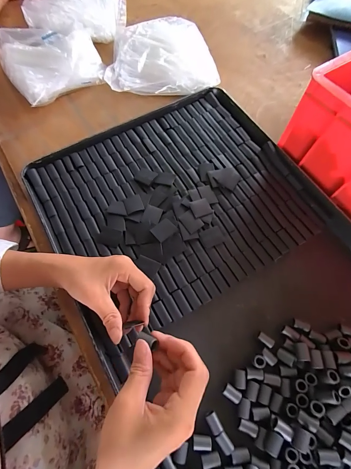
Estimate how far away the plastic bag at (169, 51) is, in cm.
52.4
